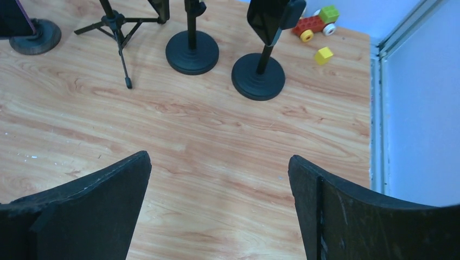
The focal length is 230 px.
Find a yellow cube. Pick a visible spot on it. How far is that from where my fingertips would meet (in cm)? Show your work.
Where the fingertips would meet: at (218, 156), depth ~ 14.9 cm
Yellow cube: at (324, 54), depth ~ 50.6 cm
Forward = object depth - fingertip depth = 50.6 - 14.9 = 35.7 cm
Right of the fingertips ~ 21.6 cm
Down from the fingertips ~ -18.0 cm
Total distance = sqrt(forward**2 + right**2 + down**2) = sqrt(35.7**2 + 21.6**2 + (-18.0)**2) = 45.4 cm
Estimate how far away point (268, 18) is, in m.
0.303
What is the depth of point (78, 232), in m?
0.078
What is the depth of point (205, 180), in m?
0.399
